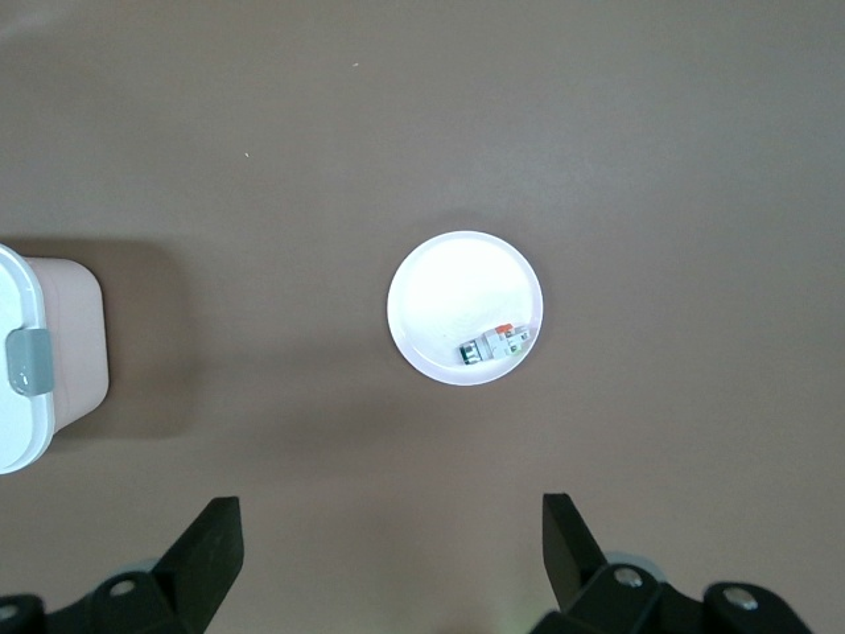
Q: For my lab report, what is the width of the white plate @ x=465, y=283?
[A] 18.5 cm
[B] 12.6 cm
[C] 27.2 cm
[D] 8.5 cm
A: [A] 18.5 cm
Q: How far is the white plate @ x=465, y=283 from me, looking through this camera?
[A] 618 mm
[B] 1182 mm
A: [A] 618 mm
